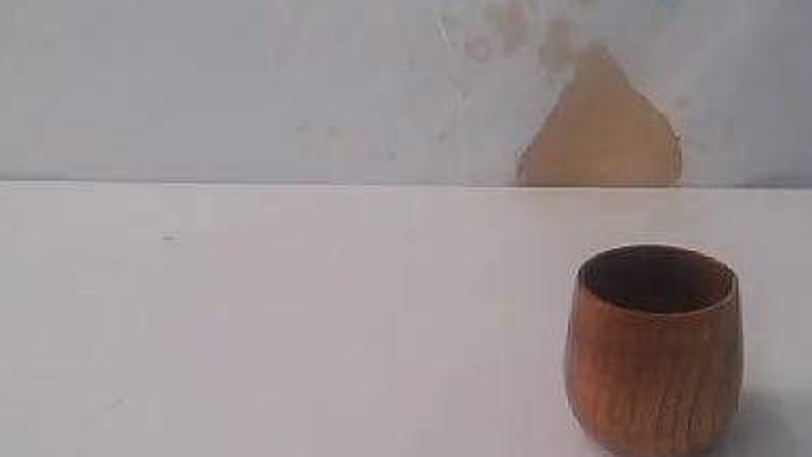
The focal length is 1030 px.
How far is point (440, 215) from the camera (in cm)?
70.0
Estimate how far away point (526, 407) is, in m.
0.49
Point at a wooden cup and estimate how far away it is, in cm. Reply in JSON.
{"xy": [653, 352], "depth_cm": 41.4}
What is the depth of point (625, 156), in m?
0.72
